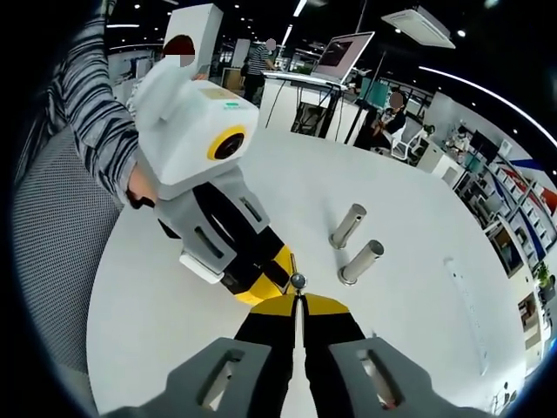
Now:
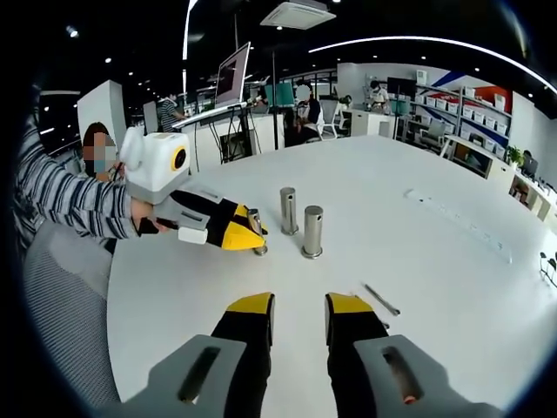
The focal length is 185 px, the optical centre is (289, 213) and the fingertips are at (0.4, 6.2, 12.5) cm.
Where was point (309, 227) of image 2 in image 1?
[362, 258]
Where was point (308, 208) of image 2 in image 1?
[372, 242]
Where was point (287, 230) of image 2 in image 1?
[335, 241]
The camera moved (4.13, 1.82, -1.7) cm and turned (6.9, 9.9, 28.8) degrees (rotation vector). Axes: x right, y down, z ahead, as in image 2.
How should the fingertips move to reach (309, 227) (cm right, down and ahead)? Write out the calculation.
Match in image 1: (362, 258)
Lens distortion: too large to triangulate
Estimated depth: about 20.0 cm
Right of the camera = (x - centre x) * depth / focal length = (309 - 289) * 20.0 / 185 = 2.2 cm
Down from the camera = (y - centre y) * depth / focal length = (227 - 213) * 20.0 / 185 = 1.5 cm
Offset = (right, down, depth) - fingertips = (2.2, 1.5, 20.0) - (0.4, 6.2, 12.5) = (1.8, -4.7, 7.5) cm
Would closing now pinch that exact spot? no
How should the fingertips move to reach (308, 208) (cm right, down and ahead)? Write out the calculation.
Match in image 1: (372, 242)
Lens distortion: too large to triangulate
Estimated depth: about 19.8 cm
Right of the camera = (x - centre x) * depth / focal length = (308 - 289) * 19.8 / 185 = 2.0 cm
Down from the camera = (y - centre y) * depth / focal length = (208 - 213) * 19.8 / 185 = -0.5 cm
Offset = (right, down, depth) - fingertips = (2.0, -0.5, 19.8) - (0.4, 6.2, 12.5) = (1.6, -6.7, 7.3) cm
Would closing now pinch that exact spot? no
